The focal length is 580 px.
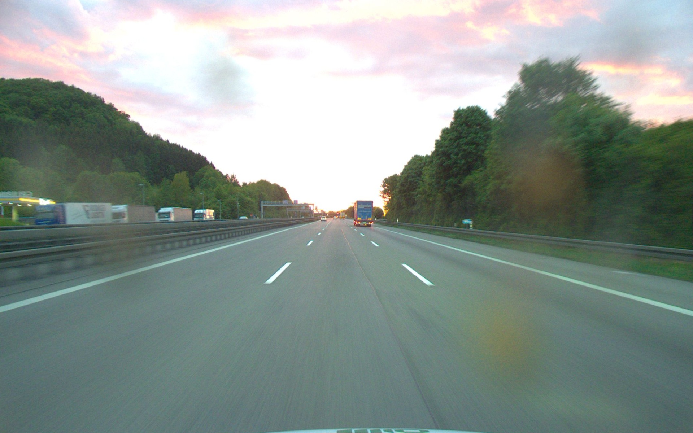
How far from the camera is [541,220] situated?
38373 millimetres

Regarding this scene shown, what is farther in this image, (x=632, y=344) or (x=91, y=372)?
(x=632, y=344)

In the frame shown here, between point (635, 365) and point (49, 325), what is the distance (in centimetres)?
755

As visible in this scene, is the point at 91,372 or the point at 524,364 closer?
the point at 91,372

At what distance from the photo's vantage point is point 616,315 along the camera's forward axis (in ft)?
31.4

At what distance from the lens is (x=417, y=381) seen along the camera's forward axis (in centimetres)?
557

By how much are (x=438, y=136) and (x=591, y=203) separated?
3594 cm

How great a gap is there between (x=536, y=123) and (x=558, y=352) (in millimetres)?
35618

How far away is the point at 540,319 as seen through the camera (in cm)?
911

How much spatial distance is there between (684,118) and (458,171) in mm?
33708

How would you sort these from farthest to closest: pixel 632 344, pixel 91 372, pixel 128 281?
pixel 128 281 > pixel 632 344 > pixel 91 372

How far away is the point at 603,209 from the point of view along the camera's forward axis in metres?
30.0

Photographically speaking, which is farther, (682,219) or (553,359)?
(682,219)

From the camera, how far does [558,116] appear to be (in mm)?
37150

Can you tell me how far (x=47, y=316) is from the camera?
8.89 meters

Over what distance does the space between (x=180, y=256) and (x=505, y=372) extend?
1716cm

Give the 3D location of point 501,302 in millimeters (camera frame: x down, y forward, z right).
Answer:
(1583, 10845, 2785)

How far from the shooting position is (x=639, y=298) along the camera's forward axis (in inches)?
456

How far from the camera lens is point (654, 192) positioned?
2543 centimetres

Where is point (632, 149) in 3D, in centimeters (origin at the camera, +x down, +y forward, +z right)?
(-292, 2807, 1349)

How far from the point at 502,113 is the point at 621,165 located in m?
15.0

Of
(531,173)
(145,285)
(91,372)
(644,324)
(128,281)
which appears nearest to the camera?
(91,372)

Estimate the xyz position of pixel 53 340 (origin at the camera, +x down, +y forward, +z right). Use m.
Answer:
(1.50, 7.20, -3.69)
